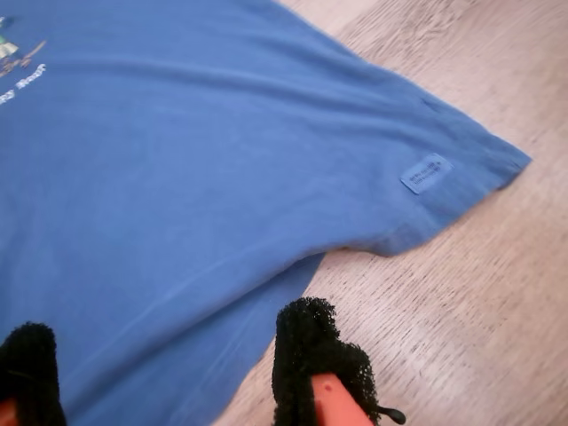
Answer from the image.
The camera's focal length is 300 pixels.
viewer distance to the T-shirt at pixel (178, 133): 23 cm
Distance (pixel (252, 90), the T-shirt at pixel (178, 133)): 7 cm
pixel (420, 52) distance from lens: 24 cm
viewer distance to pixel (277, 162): 22 cm
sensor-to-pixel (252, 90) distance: 24 cm
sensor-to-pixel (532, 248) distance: 19 cm
